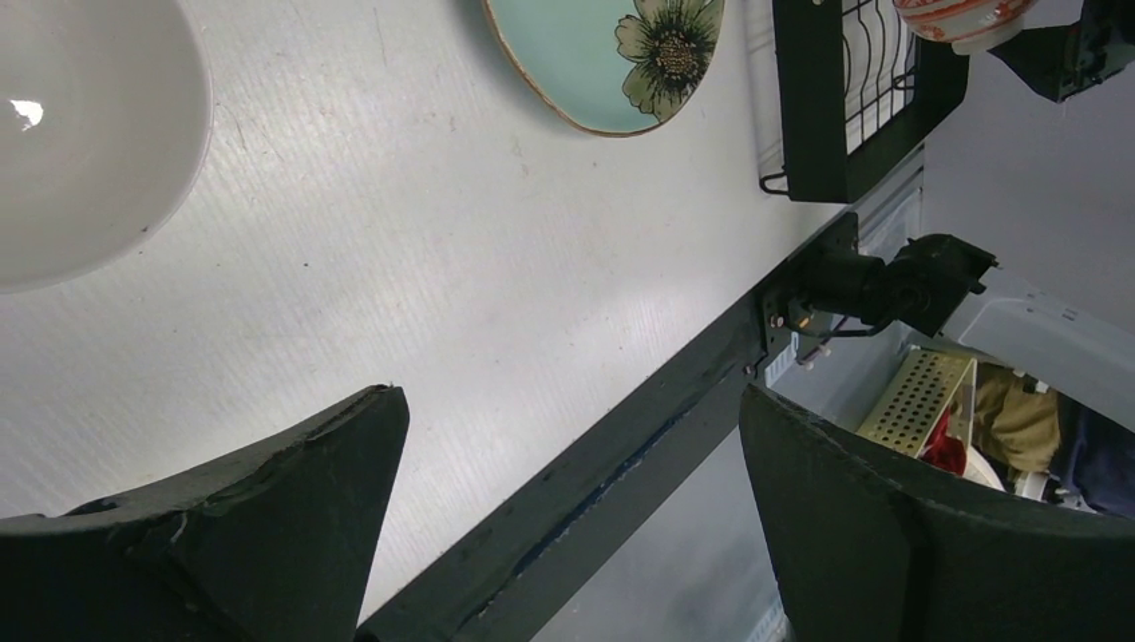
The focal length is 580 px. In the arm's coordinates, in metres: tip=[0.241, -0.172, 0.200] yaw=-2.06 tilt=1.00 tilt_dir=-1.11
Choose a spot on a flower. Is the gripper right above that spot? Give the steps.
Flower: pixel (668, 36)
Spot straight below the gripper: (330, 332)
Error right in the picture ≈ 0.207 m
Error up in the picture ≈ 0.176 m
Picture right, in the arm's axes = (cos(yaw), sin(yaw)) = (cos(-2.06), sin(-2.06)) = (-0.470, -0.883)
Picture up, in the arm's axes = (-sin(yaw), cos(yaw)) = (0.883, -0.470)
Move = error right · picture right + error up · picture up = 0.207 · (-0.470, -0.883) + 0.176 · (0.883, -0.470) = (0.058, -0.266) m
Target = tip + move = (0.241, -0.172) + (0.058, -0.266) = (0.299, -0.438) m
Length of the move = √(0.058² + (-0.266)²) = 0.272 m
Lined up (within 0.02 m)? 0.272 ≥ 0.02, so no
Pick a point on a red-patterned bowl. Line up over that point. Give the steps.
Red-patterned bowl: pixel (995, 26)
Spot straight below the gripper: (330, 332)
Error right in the picture ≈ 0.402 m
Error up in the picture ≈ 0.197 m
Picture right, in the arm's axes = (cos(yaw), sin(yaw)) = (cos(-2.06), sin(-2.06)) = (-0.470, -0.883)
Picture up, in the arm's axes = (-sin(yaw), cos(yaw)) = (0.883, -0.470)
Move = error right · picture right + error up · picture up = 0.402 · (-0.470, -0.883) + 0.197 · (0.883, -0.470) = (-0.015, -0.448) m
Target = tip + move = (0.241, -0.172) + (-0.015, -0.448) = (0.226, -0.620) m
Length of the move = √((-0.015)² + (-0.448)²) = 0.448 m
Lined up before moving (within 0.02 m)? 0.448 ≥ 0.02, so no
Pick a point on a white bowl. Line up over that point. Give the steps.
White bowl: pixel (105, 74)
Spot straight below the gripper: (330, 332)
Error right in the picture ≈ -0.081 m
Error up in the picture ≈ 0.095 m
Picture right, in the arm's axes = (cos(yaw), sin(yaw)) = (cos(-2.06), sin(-2.06)) = (-0.470, -0.883)
Picture up, in the arm's axes = (-sin(yaw), cos(yaw)) = (0.883, -0.470)
Move = error right · picture right + error up · picture up = -0.081 · (-0.470, -0.883) + 0.095 · (0.883, -0.470) = (0.122, 0.027) m
Target = tip + move = (0.241, -0.172) + (0.122, 0.027) = (0.363, -0.145) m
Length of the move = √(0.122² + 0.027²) = 0.125 m
Lined up before moving (within 0.02 m)? 0.125 ≥ 0.02, so no
